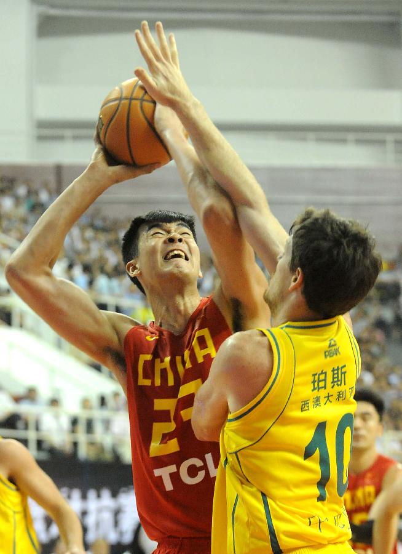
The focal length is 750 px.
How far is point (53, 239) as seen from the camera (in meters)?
2.91

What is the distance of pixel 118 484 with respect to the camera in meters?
9.06

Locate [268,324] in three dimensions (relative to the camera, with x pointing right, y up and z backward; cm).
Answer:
(24, -17, -271)

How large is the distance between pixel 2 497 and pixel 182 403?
5.10 feet

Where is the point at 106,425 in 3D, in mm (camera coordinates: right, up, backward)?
(-1281, -2003, -10148)

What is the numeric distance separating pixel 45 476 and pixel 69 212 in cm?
160

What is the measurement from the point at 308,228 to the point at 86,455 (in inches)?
323

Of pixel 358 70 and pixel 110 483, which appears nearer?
pixel 110 483

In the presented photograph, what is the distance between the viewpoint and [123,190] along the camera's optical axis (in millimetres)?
12102

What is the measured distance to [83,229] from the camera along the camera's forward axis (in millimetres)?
11844

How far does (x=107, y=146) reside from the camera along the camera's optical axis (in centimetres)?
304

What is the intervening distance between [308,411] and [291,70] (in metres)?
14.6

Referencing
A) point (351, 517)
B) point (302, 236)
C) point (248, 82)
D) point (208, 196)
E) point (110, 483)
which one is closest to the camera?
point (302, 236)

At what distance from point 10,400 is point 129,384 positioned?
7936 millimetres

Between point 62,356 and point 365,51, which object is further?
point 365,51

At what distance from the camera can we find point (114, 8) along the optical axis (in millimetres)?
15680

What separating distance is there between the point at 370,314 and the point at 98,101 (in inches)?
267

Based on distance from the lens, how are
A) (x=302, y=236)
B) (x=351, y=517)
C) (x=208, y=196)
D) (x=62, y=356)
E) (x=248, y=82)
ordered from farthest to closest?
(x=248, y=82) → (x=62, y=356) → (x=351, y=517) → (x=208, y=196) → (x=302, y=236)

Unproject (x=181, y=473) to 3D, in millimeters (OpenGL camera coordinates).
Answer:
(-70, -690, -2652)

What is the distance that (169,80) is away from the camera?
2.65m

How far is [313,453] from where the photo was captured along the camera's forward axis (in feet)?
6.66

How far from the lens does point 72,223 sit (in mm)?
2928

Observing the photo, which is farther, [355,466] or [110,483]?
[110,483]
